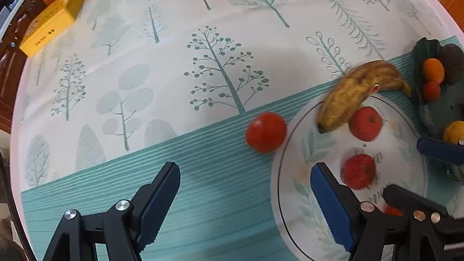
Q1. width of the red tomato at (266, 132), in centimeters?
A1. 3.3 cm

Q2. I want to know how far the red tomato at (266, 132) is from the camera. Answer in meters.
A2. Looks like 0.164 m.

